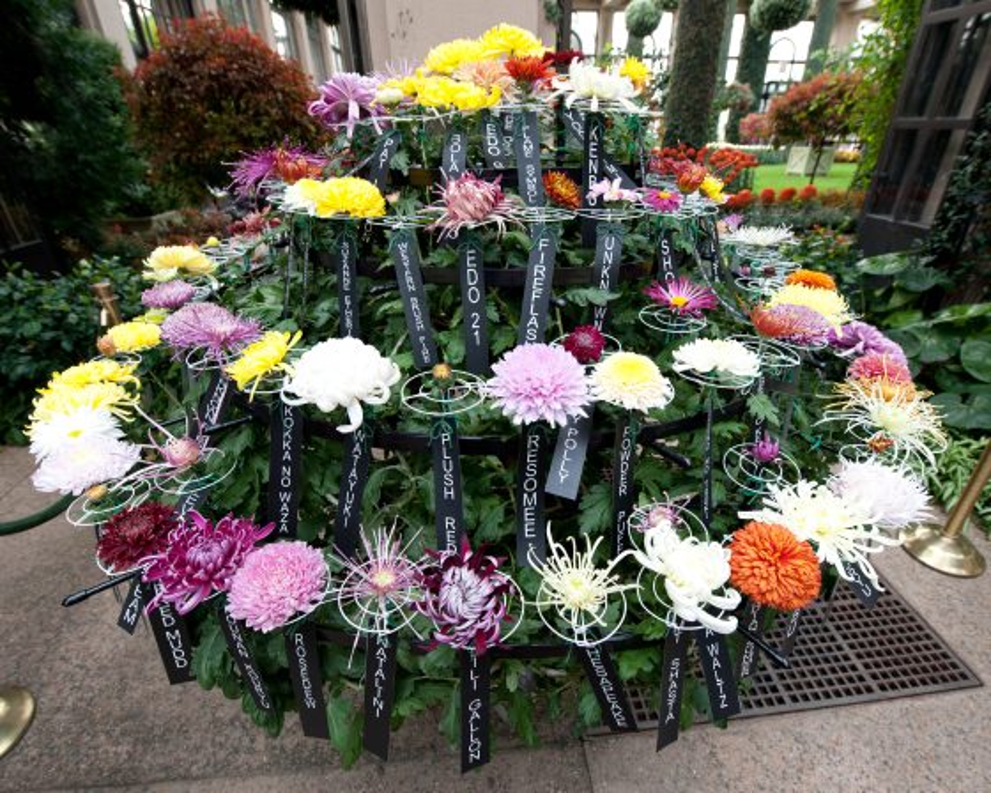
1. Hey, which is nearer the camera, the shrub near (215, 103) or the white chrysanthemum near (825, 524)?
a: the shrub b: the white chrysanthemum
b
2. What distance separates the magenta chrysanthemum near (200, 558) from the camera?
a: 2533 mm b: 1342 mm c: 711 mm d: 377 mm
c
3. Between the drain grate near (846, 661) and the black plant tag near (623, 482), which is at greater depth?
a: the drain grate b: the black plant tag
a
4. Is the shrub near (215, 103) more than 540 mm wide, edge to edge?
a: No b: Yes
b
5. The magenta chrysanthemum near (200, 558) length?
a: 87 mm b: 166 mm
b
